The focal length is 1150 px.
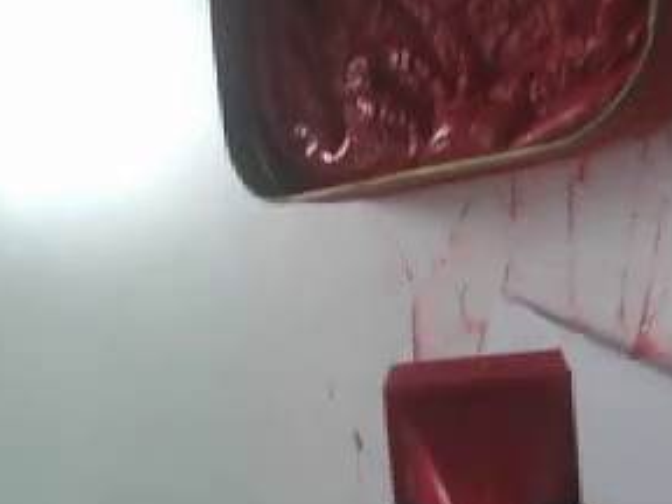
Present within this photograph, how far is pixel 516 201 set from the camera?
0.806ft

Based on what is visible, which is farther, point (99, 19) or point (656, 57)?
point (99, 19)

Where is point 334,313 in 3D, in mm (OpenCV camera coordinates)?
(0, 16, 294)

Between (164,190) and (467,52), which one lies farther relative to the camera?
(164,190)

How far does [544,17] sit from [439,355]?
0.262ft

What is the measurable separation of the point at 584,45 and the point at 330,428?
124 millimetres

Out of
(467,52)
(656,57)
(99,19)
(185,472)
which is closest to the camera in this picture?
(656,57)

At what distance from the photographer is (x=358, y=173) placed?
0.265 m

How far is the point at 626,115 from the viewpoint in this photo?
0.200m

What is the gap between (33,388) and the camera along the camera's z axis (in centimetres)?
43.0

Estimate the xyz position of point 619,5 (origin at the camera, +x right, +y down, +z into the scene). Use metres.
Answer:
(0.053, -0.046, 0.213)

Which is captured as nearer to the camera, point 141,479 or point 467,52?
point 467,52

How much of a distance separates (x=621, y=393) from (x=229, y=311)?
138 mm

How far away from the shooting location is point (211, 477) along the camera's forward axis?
34.0cm

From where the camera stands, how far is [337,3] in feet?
0.906

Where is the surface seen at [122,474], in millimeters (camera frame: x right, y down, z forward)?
(-69, 73, 381)

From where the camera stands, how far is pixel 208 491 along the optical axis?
0.341 m

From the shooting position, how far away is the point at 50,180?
41.7 centimetres

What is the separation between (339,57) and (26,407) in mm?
220

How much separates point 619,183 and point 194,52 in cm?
15.9

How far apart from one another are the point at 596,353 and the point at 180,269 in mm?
157

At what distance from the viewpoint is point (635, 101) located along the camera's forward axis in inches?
7.79

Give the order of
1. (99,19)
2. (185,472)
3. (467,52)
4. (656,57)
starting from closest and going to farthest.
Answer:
(656,57) → (467,52) → (185,472) → (99,19)
